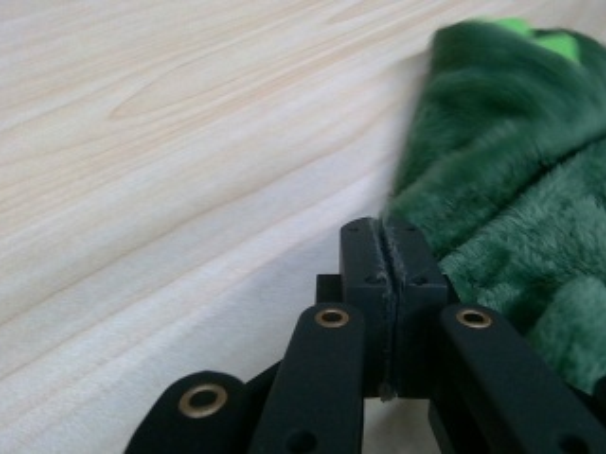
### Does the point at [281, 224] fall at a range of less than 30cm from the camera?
yes

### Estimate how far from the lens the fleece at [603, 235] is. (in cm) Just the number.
9.3

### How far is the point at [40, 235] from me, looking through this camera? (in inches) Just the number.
5.0

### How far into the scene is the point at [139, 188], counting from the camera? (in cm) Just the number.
13.7

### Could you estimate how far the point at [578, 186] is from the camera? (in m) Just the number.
0.105

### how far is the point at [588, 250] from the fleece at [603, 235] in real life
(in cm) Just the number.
0.8

